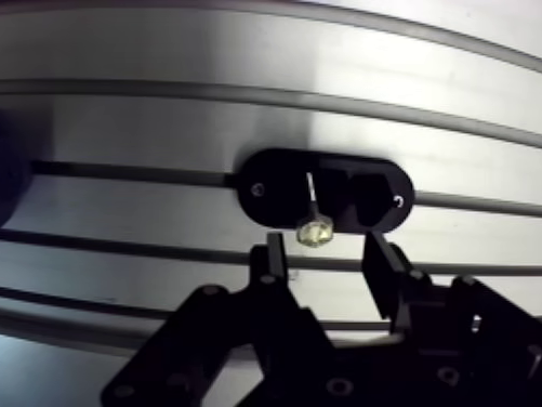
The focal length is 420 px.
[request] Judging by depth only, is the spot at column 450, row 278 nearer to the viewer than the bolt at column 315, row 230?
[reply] Nope.
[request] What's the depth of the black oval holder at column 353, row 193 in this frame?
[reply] Somewhere near 0.221 m.
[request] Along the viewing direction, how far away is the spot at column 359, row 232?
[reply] The camera is 0.230 m from the spot at column 359, row 232.
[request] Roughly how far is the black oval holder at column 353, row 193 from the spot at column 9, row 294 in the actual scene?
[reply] ~0.255 m
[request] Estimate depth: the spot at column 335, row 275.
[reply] About 0.266 m.
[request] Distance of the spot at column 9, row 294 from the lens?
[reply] It's about 0.262 m away.
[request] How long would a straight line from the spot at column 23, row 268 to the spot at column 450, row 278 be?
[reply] Straight line: 0.304 m.
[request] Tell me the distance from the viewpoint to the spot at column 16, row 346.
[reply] About 0.264 m from the camera.
